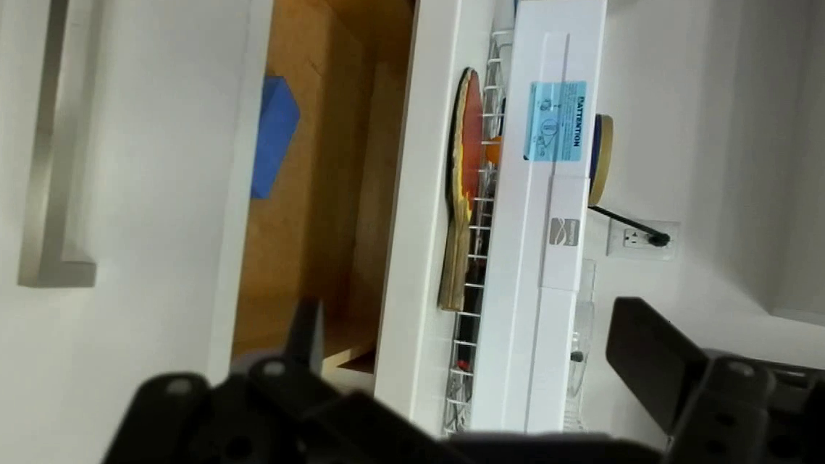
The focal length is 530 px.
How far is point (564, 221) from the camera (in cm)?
60.1
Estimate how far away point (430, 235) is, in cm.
48.1
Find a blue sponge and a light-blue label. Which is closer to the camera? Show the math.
Blue sponge: at (279, 116), depth ≈ 47.7 cm
Light-blue label: at (555, 98), depth ≈ 61.9 cm
Depths: 47.7 < 61.9
Closer: blue sponge
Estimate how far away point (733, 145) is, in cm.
95.7
